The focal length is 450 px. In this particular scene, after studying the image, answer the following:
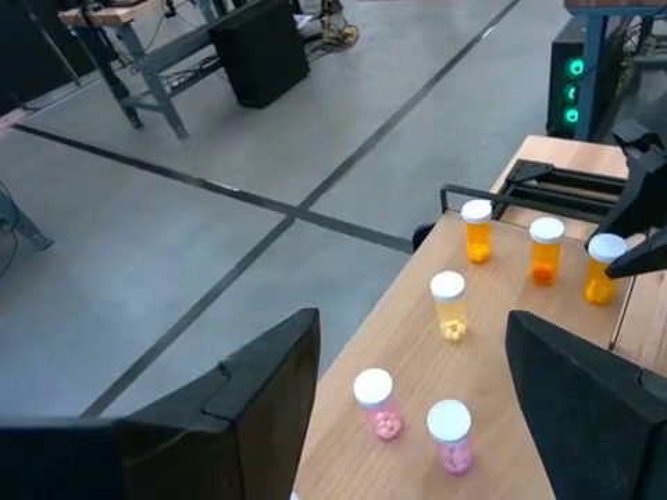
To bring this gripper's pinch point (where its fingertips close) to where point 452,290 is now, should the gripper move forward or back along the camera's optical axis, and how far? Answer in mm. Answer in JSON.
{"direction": "forward", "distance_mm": 233}

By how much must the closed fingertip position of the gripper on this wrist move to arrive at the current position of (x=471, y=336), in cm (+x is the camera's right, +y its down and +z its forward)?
(9.6, 5.4, 26.3)

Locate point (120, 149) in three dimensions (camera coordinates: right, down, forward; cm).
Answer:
(-151.1, -72.0, 338.0)

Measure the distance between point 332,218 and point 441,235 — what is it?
170.4 centimetres

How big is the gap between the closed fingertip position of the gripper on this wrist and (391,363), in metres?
0.281

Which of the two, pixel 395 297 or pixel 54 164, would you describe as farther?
pixel 54 164

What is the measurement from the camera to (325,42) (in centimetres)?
394.8

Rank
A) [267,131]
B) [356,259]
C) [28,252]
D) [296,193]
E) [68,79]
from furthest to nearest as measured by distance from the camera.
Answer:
1. [68,79]
2. [267,131]
3. [28,252]
4. [296,193]
5. [356,259]

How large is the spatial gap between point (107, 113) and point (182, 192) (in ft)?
5.865

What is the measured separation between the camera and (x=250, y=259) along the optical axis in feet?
6.901

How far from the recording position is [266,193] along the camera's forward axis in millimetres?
2485

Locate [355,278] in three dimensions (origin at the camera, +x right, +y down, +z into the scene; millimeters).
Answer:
(93, 117, 1848)

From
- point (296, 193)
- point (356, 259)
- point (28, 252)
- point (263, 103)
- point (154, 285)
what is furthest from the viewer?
point (263, 103)

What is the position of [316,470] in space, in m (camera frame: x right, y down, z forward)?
(-0.012, 0.160, 0.326)

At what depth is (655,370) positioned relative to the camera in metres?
0.444

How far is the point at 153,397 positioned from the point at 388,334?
1499 mm

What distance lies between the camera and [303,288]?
1.885 meters

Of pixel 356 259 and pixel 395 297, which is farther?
pixel 356 259

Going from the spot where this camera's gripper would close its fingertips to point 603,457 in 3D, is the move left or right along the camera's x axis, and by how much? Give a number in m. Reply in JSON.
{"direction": "right", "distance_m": 0.020}

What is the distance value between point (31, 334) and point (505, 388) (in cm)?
230.6

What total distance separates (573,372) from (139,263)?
242.3 cm

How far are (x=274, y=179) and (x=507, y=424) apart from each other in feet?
7.726

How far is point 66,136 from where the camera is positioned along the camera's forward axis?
3.804 metres

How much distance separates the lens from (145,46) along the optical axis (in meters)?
3.202

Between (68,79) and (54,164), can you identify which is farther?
(68,79)

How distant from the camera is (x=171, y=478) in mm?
45

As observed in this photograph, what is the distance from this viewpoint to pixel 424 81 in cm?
297.9
